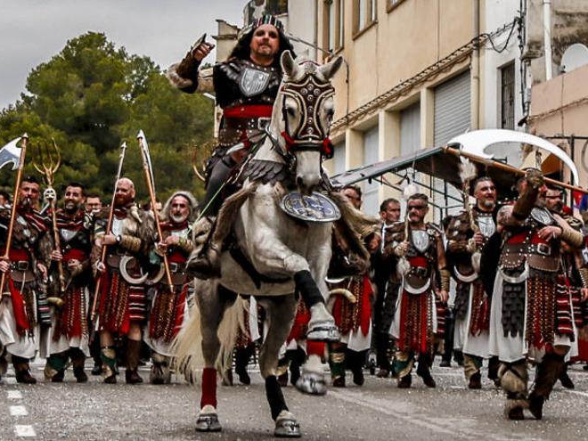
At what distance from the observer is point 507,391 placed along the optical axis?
1240cm

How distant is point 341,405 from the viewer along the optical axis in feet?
45.7

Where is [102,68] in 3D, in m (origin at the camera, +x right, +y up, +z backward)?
(-7.68, 6.09, -63.74)

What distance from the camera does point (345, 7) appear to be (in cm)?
4380

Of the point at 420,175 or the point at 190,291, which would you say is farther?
the point at 420,175

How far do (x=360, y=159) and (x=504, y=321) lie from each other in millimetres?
30443

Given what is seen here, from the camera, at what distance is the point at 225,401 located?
14148mm

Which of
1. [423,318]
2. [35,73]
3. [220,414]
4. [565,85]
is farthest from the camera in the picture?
[35,73]

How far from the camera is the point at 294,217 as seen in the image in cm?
1019

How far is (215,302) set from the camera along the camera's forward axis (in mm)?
11327

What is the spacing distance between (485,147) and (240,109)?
20.2ft

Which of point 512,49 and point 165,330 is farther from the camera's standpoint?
point 512,49

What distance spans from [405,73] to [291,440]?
27782 millimetres

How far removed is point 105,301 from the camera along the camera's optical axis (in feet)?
57.9

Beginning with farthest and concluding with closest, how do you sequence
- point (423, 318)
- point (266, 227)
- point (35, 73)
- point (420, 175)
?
point (35, 73) → point (420, 175) → point (423, 318) → point (266, 227)

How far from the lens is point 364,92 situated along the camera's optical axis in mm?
41764

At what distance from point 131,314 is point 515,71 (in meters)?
13.9

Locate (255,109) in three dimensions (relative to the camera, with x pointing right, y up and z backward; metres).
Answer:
(-0.28, 0.81, -11.55)

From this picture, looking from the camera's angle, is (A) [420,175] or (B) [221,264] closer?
(B) [221,264]

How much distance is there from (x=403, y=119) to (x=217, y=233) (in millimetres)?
28729

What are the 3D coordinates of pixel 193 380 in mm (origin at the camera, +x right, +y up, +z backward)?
(-760, -1216, -12079)

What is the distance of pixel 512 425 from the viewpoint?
12.0 metres

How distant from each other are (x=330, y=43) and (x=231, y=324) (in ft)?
114
